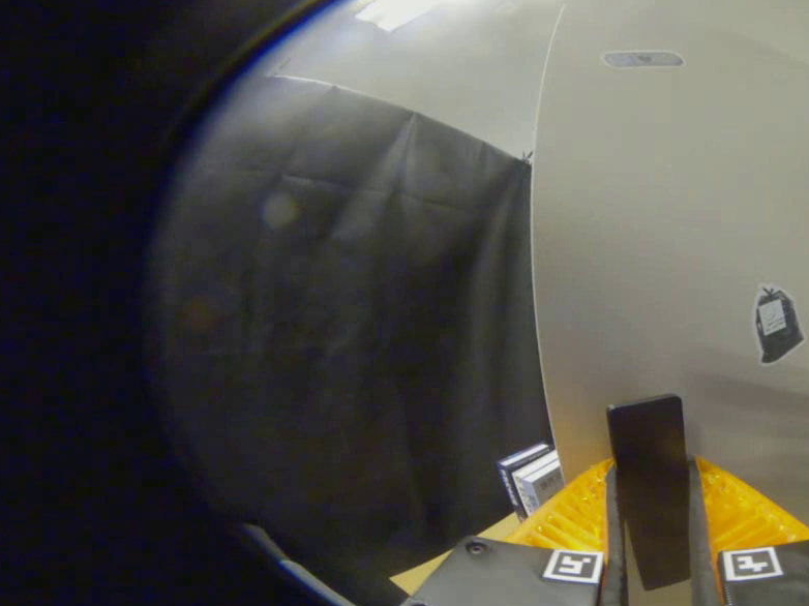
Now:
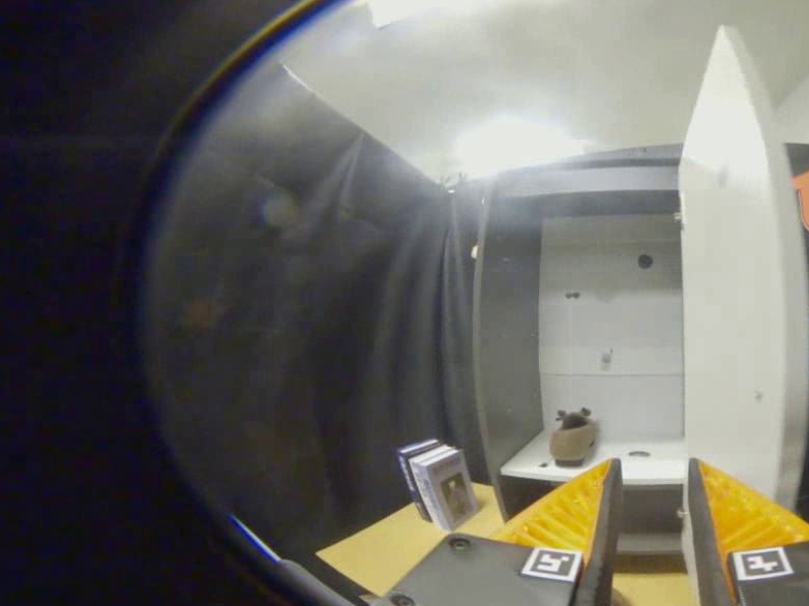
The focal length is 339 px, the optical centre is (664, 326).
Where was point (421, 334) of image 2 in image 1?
[525, 322]
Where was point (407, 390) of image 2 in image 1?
[513, 386]
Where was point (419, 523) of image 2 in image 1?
hidden
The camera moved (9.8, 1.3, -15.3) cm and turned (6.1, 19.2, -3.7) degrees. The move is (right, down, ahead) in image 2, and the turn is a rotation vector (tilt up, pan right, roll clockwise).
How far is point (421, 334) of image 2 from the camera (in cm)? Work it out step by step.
Same point in image 1: (525, 322)
Lens distortion: too large to triangulate
Estimated depth ≈ 91.8 cm
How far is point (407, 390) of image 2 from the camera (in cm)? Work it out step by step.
Same point in image 1: (513, 386)
Lens distortion: too large to triangulate
Estimated depth ≈ 84.8 cm
